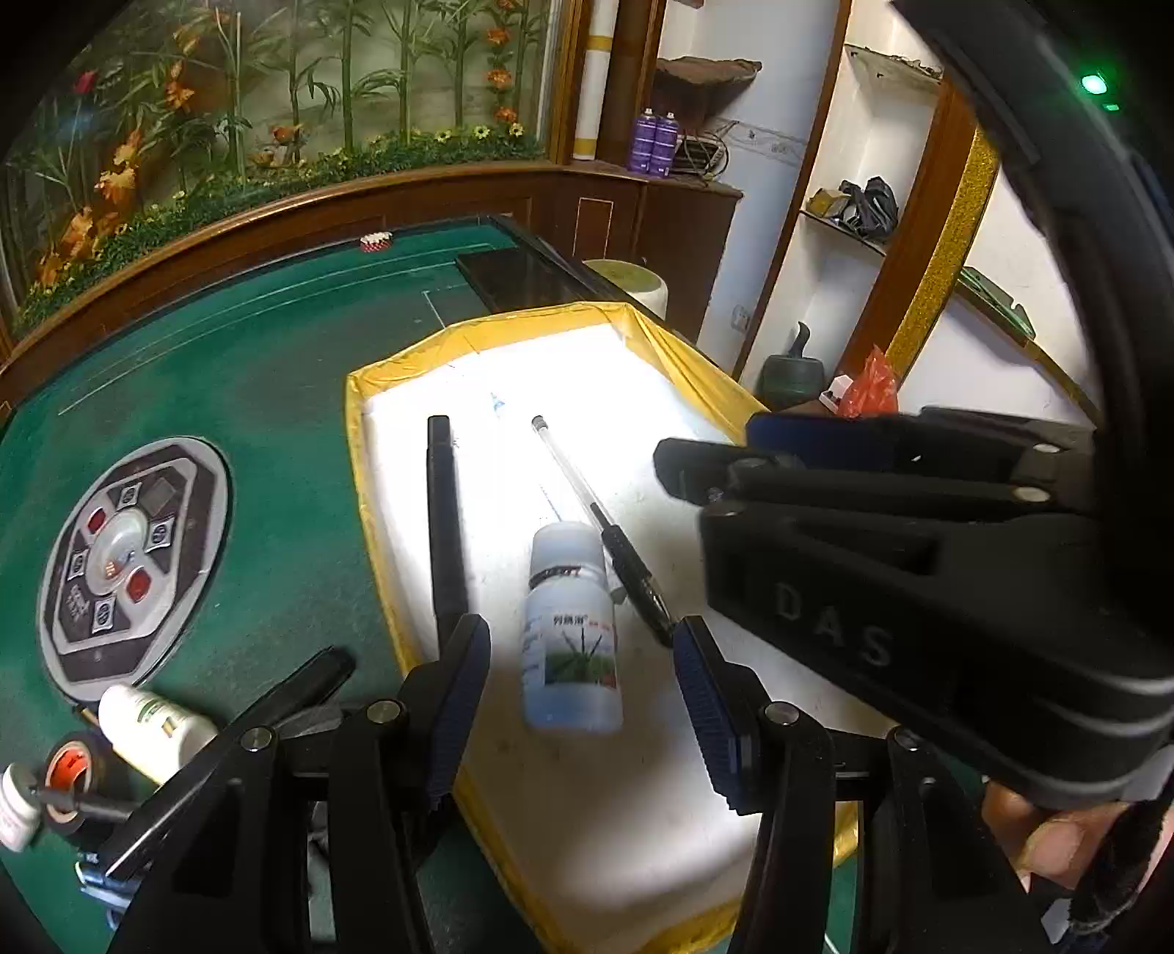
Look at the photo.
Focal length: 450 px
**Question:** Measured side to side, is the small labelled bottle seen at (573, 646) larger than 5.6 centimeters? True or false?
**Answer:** False.

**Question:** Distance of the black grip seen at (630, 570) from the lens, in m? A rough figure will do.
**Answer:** Approx. 0.19 meters.

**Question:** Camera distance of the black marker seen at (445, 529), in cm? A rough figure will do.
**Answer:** Approx. 19 centimeters.

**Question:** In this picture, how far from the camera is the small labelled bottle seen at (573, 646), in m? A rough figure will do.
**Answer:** Approx. 0.14 meters.

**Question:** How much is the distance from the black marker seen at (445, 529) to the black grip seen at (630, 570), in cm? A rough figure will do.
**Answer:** Approx. 8 centimeters.

